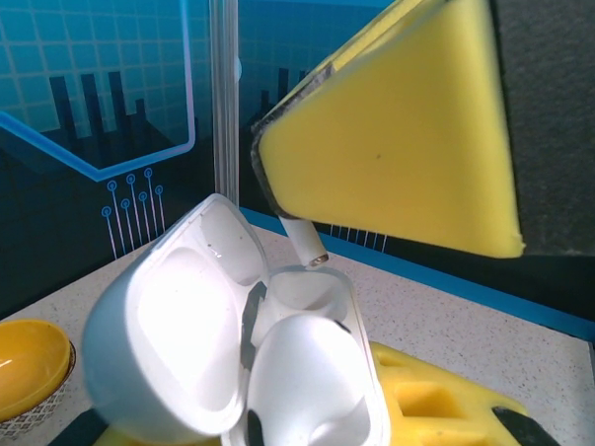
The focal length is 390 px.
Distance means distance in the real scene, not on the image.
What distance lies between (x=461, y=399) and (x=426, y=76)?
5.1 centimetres

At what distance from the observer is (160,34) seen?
24.25 inches

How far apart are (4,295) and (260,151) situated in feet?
1.986

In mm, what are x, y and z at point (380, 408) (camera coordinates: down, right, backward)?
(26, 12, -54)

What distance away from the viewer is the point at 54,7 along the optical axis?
0.476 metres

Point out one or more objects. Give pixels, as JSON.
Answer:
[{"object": "white case", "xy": [203, 332]}]

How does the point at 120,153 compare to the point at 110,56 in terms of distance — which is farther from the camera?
the point at 120,153

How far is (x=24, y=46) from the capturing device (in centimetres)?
46.0

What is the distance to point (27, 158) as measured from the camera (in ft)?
1.629

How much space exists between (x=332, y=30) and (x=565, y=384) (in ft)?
1.996

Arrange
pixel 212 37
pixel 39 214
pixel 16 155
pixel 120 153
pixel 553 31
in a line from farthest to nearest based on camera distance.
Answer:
pixel 212 37 > pixel 120 153 > pixel 39 214 > pixel 16 155 > pixel 553 31

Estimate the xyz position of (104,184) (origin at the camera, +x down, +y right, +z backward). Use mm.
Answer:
(-61, -305, -605)

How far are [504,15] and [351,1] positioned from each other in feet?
2.111

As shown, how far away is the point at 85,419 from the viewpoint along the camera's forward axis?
61mm

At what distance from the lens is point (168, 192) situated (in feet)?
2.392

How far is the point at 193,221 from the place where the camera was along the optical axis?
0.225 ft

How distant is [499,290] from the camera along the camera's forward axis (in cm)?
65.1

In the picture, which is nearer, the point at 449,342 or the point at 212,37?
the point at 449,342
